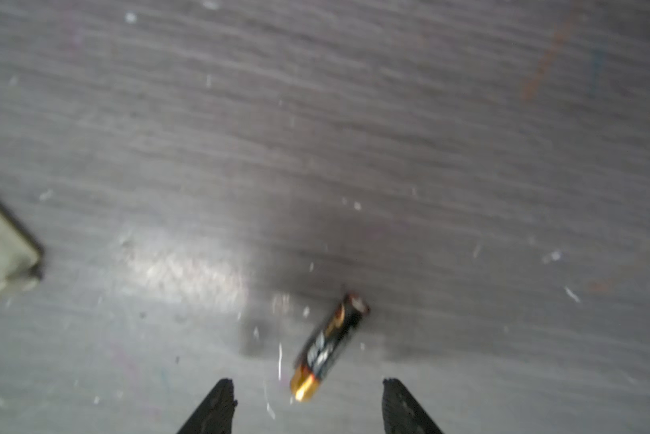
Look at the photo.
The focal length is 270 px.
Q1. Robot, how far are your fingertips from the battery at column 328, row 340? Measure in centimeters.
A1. About 1.9 centimeters straight-line.

